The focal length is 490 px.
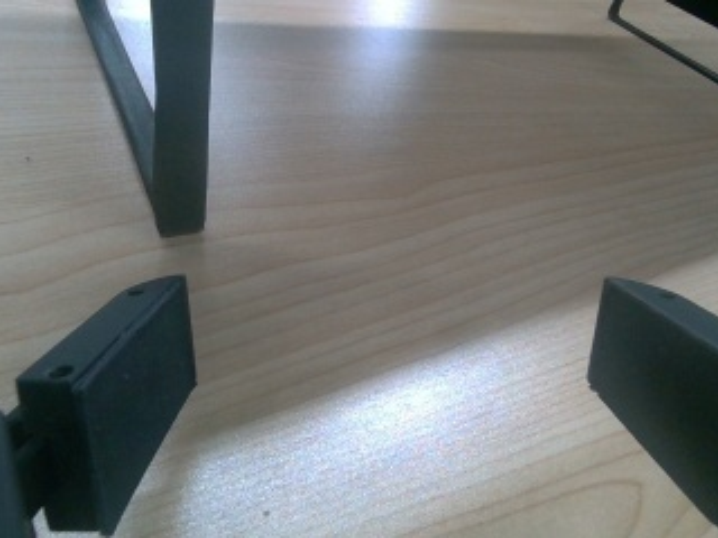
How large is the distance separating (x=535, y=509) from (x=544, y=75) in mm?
287

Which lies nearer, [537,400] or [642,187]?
[537,400]

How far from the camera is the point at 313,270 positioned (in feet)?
0.52

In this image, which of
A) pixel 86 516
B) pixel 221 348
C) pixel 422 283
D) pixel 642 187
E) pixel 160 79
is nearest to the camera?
pixel 86 516

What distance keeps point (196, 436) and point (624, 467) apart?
115 mm

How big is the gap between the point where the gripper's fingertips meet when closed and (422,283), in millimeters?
53

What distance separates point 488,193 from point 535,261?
40 millimetres

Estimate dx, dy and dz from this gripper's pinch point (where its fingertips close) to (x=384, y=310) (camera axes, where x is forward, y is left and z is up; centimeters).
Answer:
(3.9, -0.1, -0.5)

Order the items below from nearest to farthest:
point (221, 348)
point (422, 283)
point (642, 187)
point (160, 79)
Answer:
point (160, 79)
point (221, 348)
point (422, 283)
point (642, 187)

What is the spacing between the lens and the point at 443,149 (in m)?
0.23

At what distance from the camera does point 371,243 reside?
17.3 centimetres

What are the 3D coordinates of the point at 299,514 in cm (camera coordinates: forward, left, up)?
(10.7, 1.3, -5.4)

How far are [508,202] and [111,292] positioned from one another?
158 mm

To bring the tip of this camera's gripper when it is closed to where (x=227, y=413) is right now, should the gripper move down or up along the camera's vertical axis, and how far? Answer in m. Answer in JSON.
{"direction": "down", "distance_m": 0.028}

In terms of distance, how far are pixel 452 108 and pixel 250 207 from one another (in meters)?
0.14

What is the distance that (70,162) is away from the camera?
0.16m

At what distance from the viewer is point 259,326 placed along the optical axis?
0.14 metres

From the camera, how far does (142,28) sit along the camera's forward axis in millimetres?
238

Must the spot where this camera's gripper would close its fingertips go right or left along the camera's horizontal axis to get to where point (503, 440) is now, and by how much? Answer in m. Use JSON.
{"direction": "right", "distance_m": 0.032}

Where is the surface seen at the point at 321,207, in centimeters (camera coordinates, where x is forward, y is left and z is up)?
(17.9, 1.4, 2.3)

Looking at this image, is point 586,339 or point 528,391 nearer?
point 528,391

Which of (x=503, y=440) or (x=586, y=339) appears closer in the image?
(x=503, y=440)

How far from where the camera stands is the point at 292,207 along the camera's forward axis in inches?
6.91

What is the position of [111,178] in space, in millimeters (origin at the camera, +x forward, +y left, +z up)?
(163, 84, 31)

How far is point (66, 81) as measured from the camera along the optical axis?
0.635 feet

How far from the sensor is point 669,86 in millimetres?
371

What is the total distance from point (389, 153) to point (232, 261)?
95 mm
